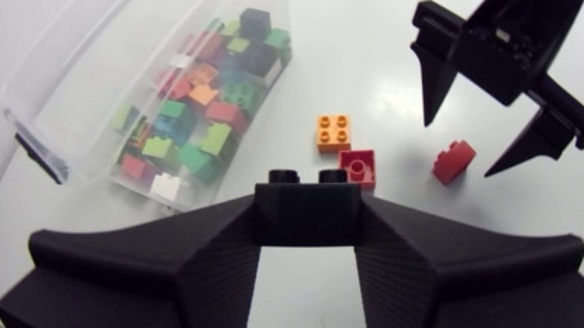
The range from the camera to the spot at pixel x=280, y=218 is 9.8 cm.
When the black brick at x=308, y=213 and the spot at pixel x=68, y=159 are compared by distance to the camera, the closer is the black brick at x=308, y=213.
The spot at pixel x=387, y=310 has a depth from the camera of 6.5 cm.
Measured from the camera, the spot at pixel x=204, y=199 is 29.7 cm away.
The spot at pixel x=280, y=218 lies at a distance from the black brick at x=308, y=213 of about 0.9 cm.
